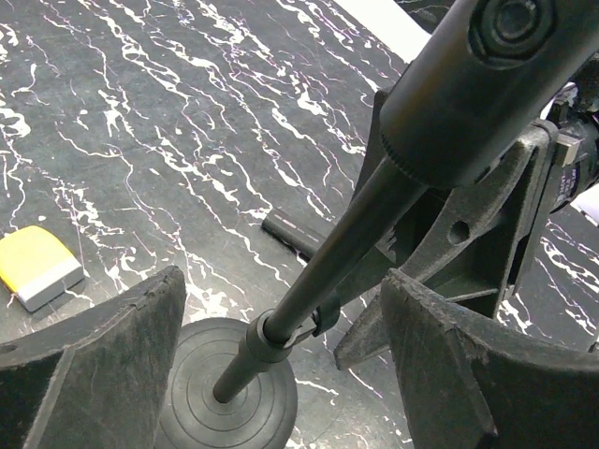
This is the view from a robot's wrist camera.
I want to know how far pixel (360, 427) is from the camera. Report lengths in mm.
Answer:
About 310 mm from the camera.
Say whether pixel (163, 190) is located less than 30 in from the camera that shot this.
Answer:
Yes
